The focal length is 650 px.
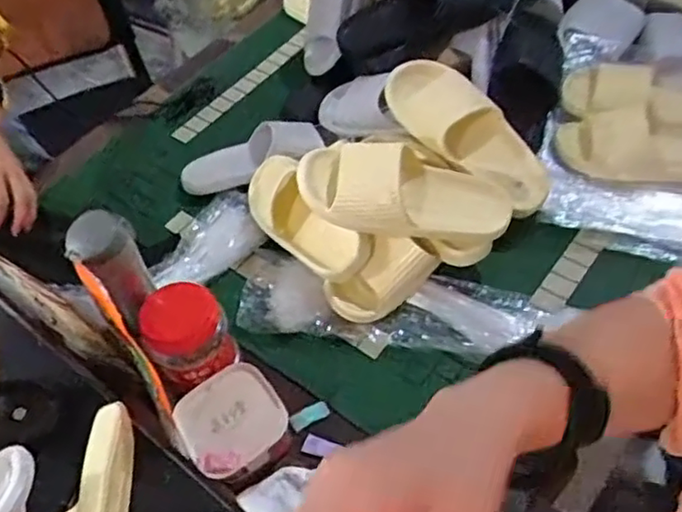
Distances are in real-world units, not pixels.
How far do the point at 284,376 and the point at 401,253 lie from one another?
213 mm

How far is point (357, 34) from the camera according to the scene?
103.8 cm

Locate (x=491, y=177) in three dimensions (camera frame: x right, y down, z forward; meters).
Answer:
(0.203, -0.105, 0.880)

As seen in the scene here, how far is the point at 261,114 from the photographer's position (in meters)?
1.142

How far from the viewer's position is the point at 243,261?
3.089ft

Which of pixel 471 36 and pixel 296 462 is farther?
pixel 471 36

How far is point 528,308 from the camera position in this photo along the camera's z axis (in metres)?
0.821

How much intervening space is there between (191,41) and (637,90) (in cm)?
108.7

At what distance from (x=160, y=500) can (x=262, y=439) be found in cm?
11.7

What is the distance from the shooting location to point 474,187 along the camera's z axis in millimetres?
853

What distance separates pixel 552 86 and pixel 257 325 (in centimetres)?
58.6

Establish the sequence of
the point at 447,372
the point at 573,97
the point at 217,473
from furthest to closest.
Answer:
the point at 573,97, the point at 447,372, the point at 217,473

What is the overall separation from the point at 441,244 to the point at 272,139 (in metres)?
0.337

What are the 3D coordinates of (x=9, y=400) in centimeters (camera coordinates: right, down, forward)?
(-34.5, 15.0, 67.9)

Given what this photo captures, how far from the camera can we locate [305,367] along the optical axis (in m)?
0.810

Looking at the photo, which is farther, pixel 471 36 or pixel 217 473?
pixel 471 36

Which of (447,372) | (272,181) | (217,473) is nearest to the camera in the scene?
(217,473)

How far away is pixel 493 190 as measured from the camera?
2.837ft

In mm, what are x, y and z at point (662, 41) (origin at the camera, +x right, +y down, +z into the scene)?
(504, -336, 1022)

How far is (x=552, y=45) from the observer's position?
40.29 inches

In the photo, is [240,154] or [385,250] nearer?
[385,250]

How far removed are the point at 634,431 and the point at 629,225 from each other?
0.546 metres

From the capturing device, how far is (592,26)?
1.034 metres
